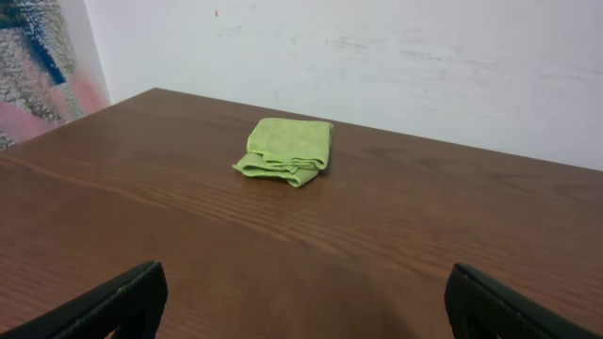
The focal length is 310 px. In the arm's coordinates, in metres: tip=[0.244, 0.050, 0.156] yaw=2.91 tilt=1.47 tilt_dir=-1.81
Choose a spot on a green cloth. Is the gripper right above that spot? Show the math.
Green cloth: pixel (287, 142)
Going straight down, the gripper lands: below the picture
Offset right in the picture: about -0.012 m
Offset up in the picture: about 0.340 m
Picture right, in the arm's axes = (cos(yaw), sin(yaw)) = (cos(2.91), sin(2.91)) = (-0.973, 0.230)
Picture up, in the arm's axes = (-sin(yaw), cos(yaw)) = (-0.230, -0.973)
Move = offset right * picture right + offset up * picture up = -0.012 * (-0.973, 0.230) + 0.340 * (-0.230, -0.973) = (-0.067, -0.334) m
New position = tip + move = (0.244, 0.050) + (-0.067, -0.334) = (0.177, -0.284) m
Distance to move = sqrt((-0.067)^2 + (-0.334)^2) = 0.341 m
Lined up (within 0.02 m)? 0.341 >= 0.02, so no
